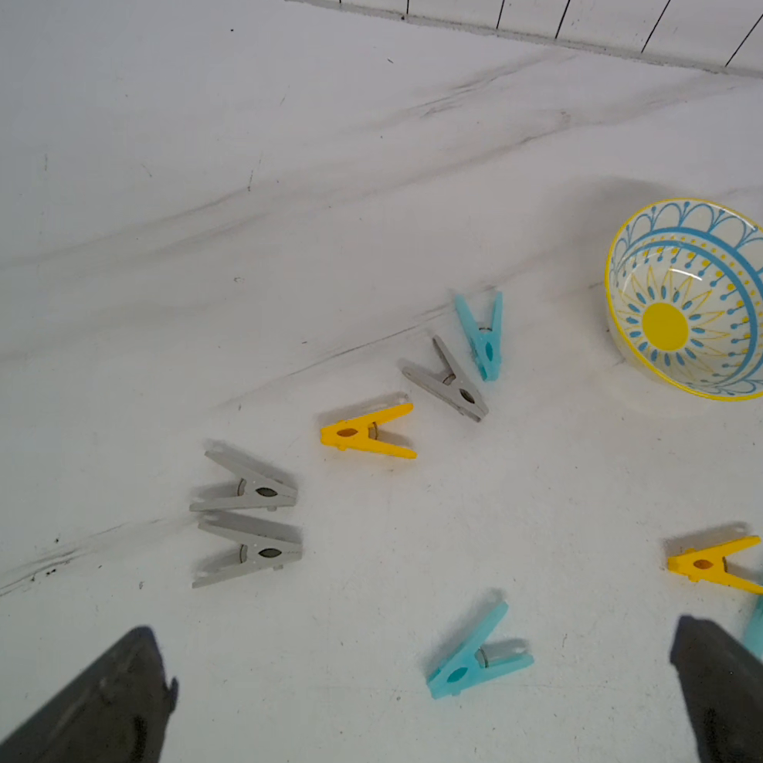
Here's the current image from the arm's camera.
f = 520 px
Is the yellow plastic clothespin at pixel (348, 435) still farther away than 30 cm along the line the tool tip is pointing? no
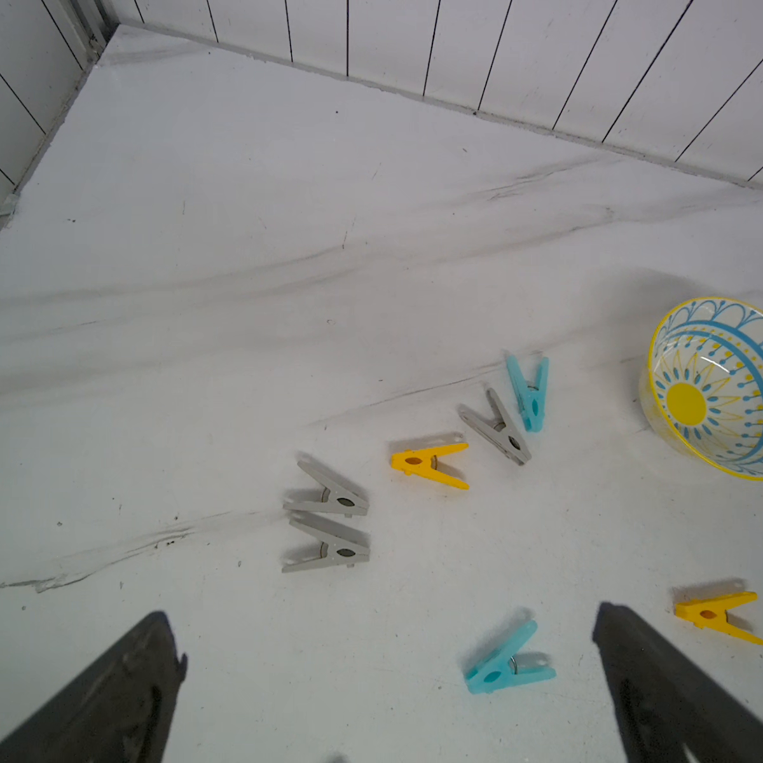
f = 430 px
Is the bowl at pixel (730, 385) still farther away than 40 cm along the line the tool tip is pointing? no
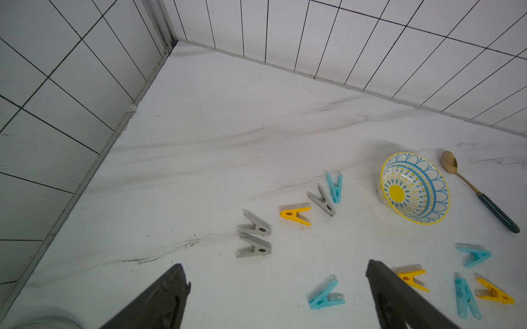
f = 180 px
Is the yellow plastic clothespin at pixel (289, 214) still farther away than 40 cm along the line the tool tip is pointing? no
